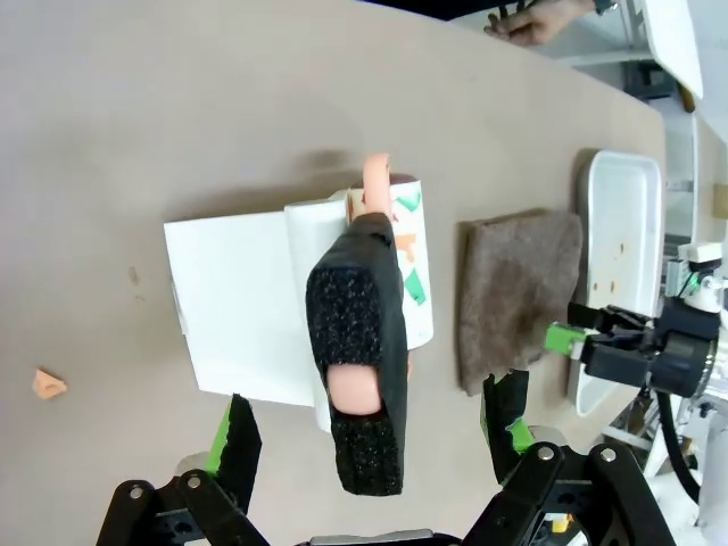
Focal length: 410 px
| measured depth of the black handle at (357,341) | 0.11 m. |
| measured depth of point (713,158) | 1.56 m. |
| measured depth of point (94,84) | 0.17 m. |
| measured depth of point (41,350) | 0.18 m. |
